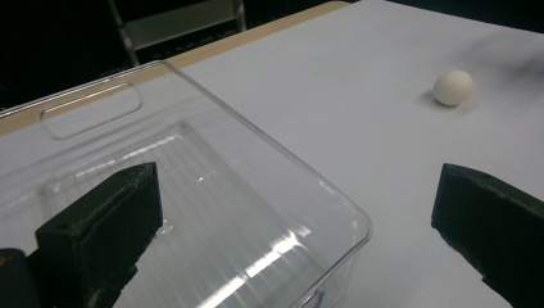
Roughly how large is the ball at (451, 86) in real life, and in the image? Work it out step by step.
True size: about 4.0 cm
Edges: (440, 75), (465, 100)
Size in pixels = sqrt((465 - 440)^2 + (100 - 75)^2) = 35 px
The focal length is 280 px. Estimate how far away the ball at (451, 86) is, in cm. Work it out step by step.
Distance from the camera = focal length * true size / size in pixels = 280 * 4.0 / 35 = 32.0 cm
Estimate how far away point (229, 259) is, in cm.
21.1
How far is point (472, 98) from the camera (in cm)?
34.9
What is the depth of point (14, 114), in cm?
23.5
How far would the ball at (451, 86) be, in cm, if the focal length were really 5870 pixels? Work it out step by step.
Distance from the camera = focal length * true size / size in pixels = 5870 * 4.0 / 35 = 670.9 cm
